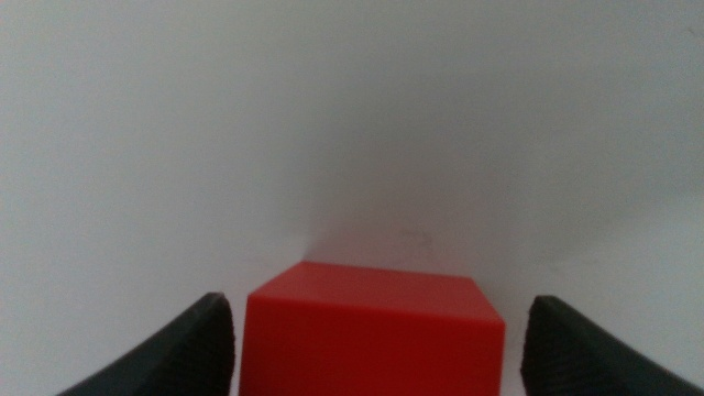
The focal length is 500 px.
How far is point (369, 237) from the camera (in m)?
0.150
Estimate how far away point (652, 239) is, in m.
0.142
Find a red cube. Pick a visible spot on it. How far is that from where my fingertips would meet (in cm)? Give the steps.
Where the fingertips would meet: at (375, 334), depth ≈ 11.9 cm
Red cube: at (358, 330), depth ≈ 10.0 cm
Forward = object depth - fingertip depth = 10.0 - 11.9 = -1.9 cm
Right of the fingertips ≈ -0.5 cm
Down from the fingertips ≈ -0.6 cm
Distance = sqrt(forward^2 + right^2 + down^2) = sqrt((-1.9)^2 + (-0.5)^2 + (-0.6)^2) = 2.1 cm
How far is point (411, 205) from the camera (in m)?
0.149
